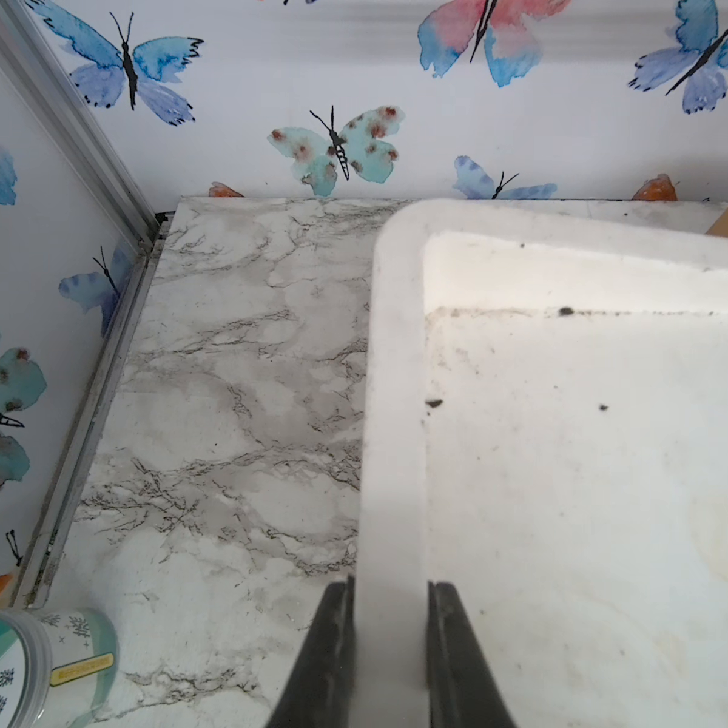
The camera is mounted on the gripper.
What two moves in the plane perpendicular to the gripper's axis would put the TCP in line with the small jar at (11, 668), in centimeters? 21.5 cm left, 16.5 cm down
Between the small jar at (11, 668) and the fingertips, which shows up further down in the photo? the small jar at (11, 668)
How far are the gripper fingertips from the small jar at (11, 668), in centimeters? 28.1 cm
